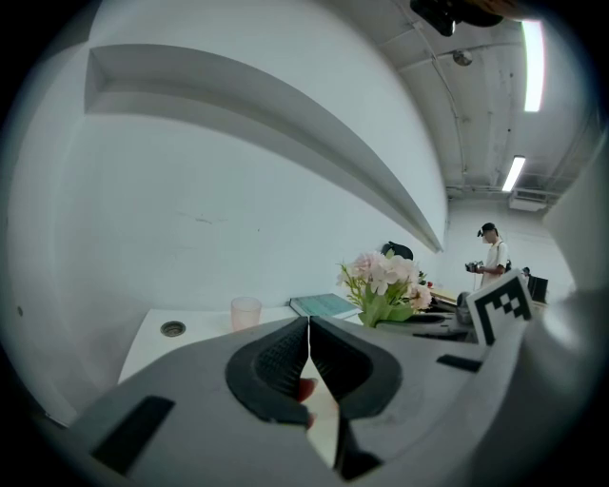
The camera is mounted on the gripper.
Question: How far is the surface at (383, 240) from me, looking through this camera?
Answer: 103.1 cm

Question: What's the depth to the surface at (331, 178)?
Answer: 65.3 cm

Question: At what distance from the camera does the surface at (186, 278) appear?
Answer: 36.3 cm

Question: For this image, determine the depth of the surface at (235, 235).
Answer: 44.2 cm

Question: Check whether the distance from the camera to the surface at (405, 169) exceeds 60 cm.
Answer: Yes

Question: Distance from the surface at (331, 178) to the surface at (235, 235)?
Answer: 50.3 cm

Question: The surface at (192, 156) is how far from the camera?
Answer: 33.1 cm

